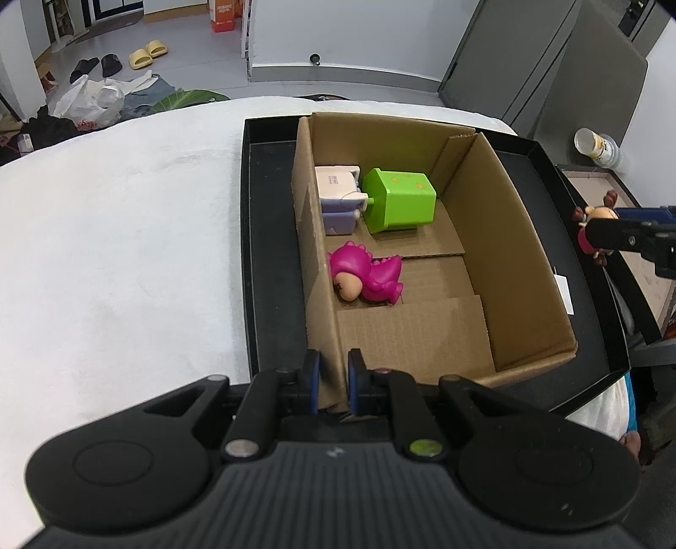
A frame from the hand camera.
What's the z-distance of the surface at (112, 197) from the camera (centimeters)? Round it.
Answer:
26
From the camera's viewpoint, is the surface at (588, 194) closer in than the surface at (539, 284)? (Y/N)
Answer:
N
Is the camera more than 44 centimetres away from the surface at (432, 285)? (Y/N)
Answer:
N
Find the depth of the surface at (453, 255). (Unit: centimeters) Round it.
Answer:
28
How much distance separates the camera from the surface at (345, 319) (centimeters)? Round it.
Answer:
24
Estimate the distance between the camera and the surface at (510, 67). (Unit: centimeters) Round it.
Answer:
88
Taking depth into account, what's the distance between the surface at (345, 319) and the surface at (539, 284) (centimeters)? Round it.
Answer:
15
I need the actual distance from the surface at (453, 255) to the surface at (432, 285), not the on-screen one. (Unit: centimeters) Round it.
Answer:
4
